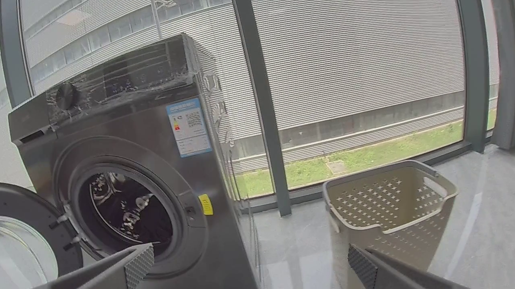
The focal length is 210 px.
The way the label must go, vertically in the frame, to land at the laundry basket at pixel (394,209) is down.
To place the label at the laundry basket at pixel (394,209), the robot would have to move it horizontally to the right in the image.
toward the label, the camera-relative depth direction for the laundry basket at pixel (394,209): closer
